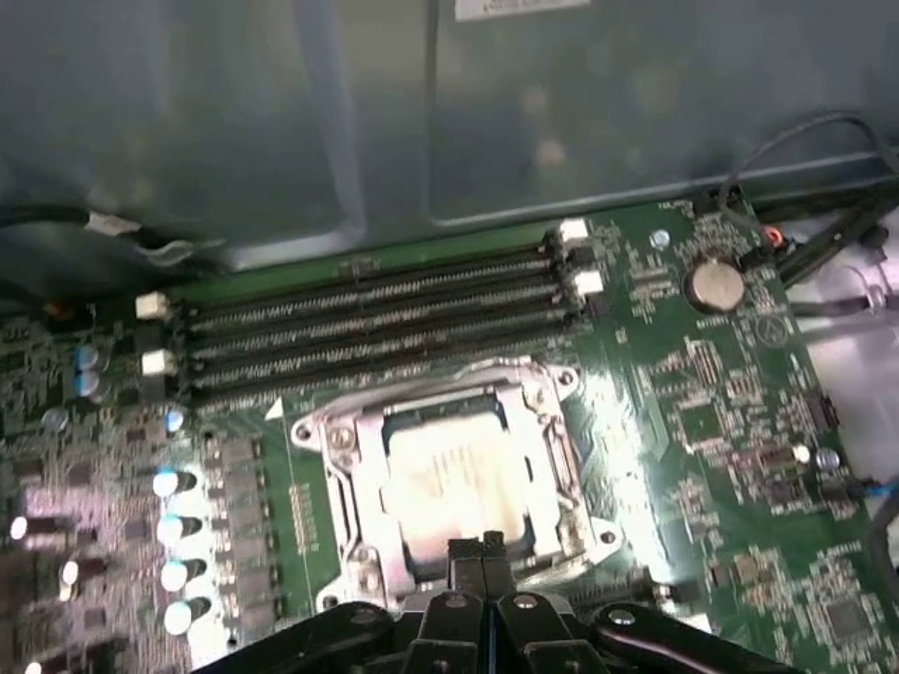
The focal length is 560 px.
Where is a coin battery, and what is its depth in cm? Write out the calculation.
Position in the image: (714, 284)
Edges: (684, 285), (745, 285)
Size in the image = 745 - 684 = 61 px
True size: about 2.3 cm
Depth = focal length * true size / size in the image = 560 * 2.3 / 61 = 21.1 cm
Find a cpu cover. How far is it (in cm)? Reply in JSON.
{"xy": [337, 438], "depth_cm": 18.7}
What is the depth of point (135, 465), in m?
0.186
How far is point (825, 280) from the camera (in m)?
0.238
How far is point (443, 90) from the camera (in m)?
0.138
